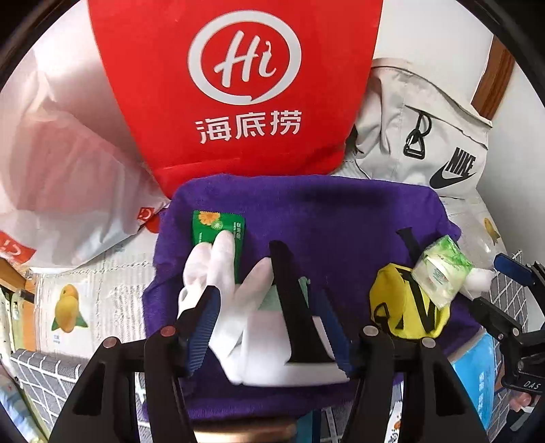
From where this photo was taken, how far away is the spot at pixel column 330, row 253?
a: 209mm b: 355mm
a
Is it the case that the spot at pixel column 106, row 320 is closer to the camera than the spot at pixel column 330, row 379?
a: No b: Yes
a
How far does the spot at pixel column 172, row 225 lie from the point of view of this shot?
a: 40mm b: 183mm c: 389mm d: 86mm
b
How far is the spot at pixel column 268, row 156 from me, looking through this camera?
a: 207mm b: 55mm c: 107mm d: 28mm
a
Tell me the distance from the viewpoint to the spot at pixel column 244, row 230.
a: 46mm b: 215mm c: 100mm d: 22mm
b
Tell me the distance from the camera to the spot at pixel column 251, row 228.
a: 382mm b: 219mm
b
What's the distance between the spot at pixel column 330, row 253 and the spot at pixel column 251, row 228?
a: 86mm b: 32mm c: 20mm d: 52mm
a
